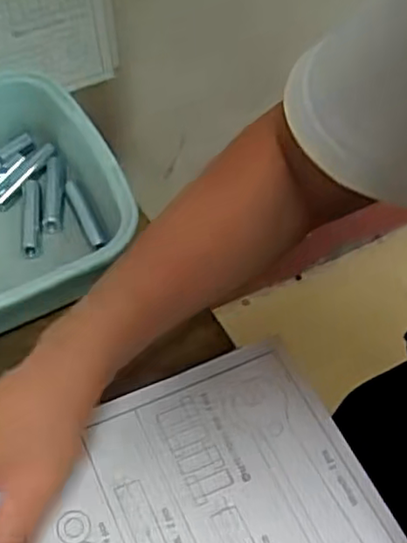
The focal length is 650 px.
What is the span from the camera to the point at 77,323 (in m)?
0.354

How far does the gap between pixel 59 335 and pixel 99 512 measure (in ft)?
0.366

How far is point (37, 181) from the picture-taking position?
1.856ft

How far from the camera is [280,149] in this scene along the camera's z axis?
397 millimetres

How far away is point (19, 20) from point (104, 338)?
372 mm

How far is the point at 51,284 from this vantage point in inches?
17.07

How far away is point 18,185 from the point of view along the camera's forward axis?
56.7 cm

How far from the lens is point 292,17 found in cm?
106.4

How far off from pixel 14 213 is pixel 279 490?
325 mm

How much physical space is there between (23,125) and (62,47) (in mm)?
87

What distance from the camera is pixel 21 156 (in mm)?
585

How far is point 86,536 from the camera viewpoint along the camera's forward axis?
36.2cm

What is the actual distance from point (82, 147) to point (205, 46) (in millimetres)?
485

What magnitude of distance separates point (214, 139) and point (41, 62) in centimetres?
49.5

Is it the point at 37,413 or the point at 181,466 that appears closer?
the point at 37,413

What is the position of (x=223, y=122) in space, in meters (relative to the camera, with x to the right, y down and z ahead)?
(0.025, -0.227, 1.086)

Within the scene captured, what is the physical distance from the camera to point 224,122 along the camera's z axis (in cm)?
108.6

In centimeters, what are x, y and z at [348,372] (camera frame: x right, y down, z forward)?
(23.5, 16.9, 109.0)

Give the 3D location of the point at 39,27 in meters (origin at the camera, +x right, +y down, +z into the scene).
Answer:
(-0.150, -0.215, 0.611)
